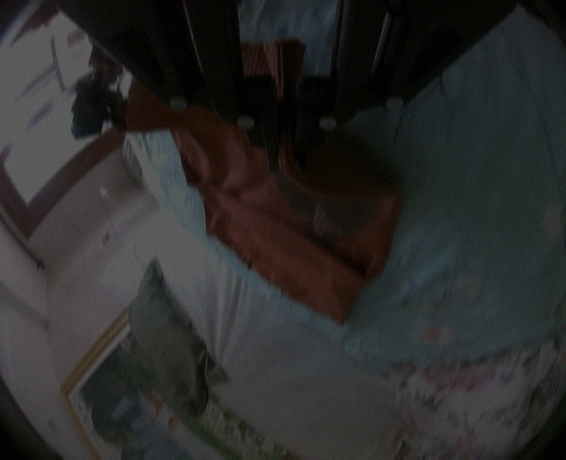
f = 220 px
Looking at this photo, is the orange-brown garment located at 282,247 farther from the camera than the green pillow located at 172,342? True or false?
false
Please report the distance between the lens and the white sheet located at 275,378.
about 49.9 cm
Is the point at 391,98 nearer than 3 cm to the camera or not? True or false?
false
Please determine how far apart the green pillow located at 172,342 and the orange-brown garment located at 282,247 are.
about 56.4 cm
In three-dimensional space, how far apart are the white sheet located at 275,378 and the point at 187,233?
about 73.6 cm
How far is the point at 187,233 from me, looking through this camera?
about 95.4 cm
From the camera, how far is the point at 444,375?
about 27.3 cm
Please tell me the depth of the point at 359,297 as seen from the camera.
about 37.4 cm
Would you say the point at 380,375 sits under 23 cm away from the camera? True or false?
false
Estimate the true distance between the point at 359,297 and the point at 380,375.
about 32.7 cm
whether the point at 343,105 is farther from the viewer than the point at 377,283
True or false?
false
